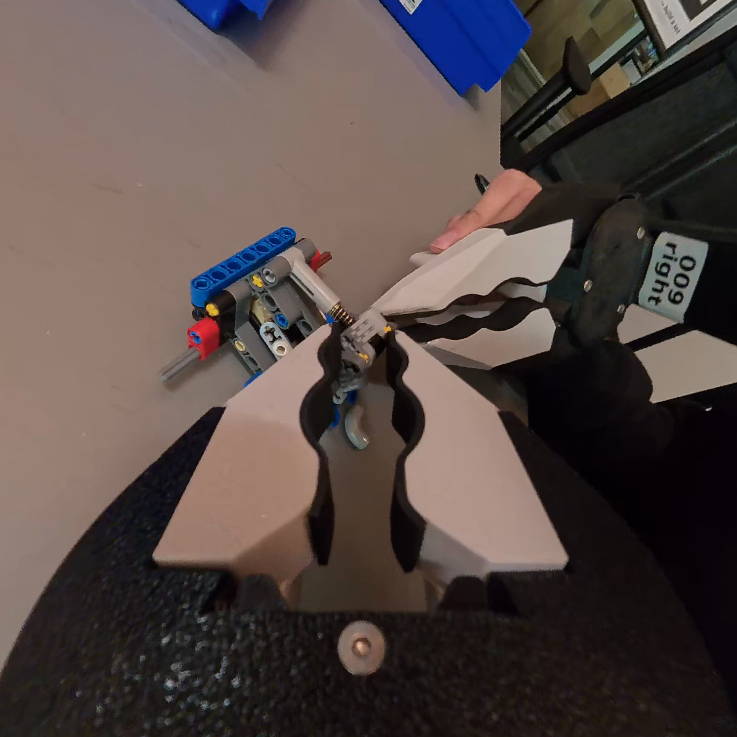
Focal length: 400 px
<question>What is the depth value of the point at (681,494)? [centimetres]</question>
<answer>27.9 cm</answer>
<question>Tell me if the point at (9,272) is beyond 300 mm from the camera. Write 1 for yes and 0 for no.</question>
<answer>0</answer>
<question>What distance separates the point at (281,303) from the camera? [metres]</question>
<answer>0.147 m</answer>
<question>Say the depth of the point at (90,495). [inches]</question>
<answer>4.8 in</answer>
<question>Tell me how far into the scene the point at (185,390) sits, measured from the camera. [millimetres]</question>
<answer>151 mm</answer>
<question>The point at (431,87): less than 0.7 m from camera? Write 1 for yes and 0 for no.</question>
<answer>1</answer>
